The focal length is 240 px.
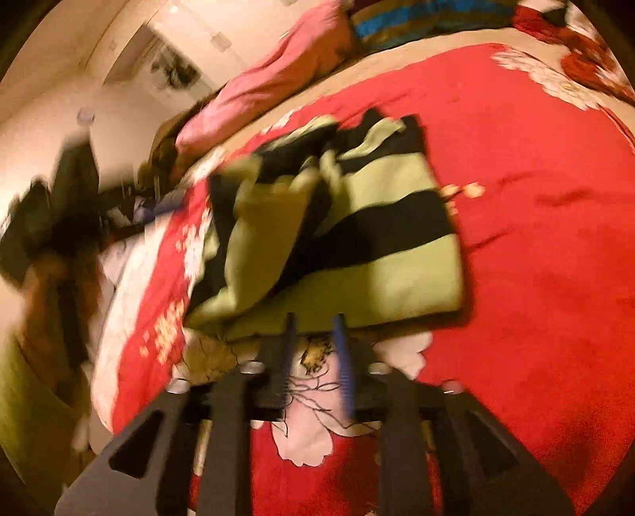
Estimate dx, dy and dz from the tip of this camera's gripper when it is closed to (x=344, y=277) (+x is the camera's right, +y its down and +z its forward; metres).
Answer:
(0.016, -0.027, 0.014)

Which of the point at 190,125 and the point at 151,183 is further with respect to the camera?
the point at 151,183

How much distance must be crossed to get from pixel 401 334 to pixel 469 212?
0.319 feet

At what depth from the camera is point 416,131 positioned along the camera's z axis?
0.624 feet

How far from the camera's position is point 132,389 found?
27.5 centimetres

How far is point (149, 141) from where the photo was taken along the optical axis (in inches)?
84.76

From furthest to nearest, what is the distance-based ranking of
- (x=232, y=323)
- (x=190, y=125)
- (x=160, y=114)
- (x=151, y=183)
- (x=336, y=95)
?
(x=160, y=114), (x=151, y=183), (x=190, y=125), (x=336, y=95), (x=232, y=323)

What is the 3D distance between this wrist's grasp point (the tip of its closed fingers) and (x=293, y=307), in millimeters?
31

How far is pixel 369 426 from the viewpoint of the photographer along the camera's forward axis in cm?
10.6

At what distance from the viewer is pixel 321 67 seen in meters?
0.597

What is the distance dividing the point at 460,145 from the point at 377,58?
0.555m

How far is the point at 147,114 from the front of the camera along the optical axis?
7.040ft

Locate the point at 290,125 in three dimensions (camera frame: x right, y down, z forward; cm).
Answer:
(-4.8, -26.0, 41.6)

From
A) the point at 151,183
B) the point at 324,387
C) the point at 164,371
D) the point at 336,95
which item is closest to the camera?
the point at 324,387

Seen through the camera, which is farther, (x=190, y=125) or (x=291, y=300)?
(x=190, y=125)

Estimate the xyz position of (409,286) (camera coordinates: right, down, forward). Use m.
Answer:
(0.048, 0.013, 0.119)

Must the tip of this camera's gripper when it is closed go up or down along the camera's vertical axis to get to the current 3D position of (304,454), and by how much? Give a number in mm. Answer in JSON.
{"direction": "down", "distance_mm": 82}

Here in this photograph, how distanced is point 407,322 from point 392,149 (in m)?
0.132

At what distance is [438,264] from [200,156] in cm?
113.0

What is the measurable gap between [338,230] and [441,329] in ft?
0.294

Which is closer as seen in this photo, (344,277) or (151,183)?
(344,277)

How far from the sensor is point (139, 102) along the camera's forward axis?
2.040 m

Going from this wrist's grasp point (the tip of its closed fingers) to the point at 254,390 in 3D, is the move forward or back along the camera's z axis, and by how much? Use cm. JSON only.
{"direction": "back", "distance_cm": 5.8}

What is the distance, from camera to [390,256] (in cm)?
13.2

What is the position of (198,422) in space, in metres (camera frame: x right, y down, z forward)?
(-0.039, 0.054, 0.061)

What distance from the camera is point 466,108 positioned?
193mm

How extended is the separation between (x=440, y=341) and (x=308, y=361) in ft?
0.269
